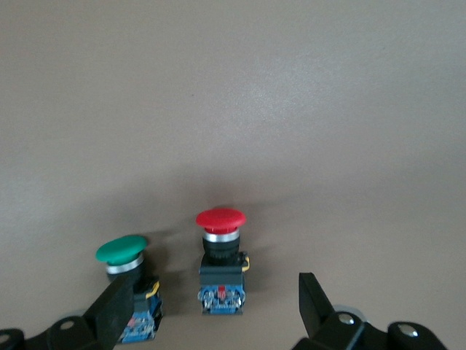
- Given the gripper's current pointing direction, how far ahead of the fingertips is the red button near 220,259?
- 5.3 centimeters
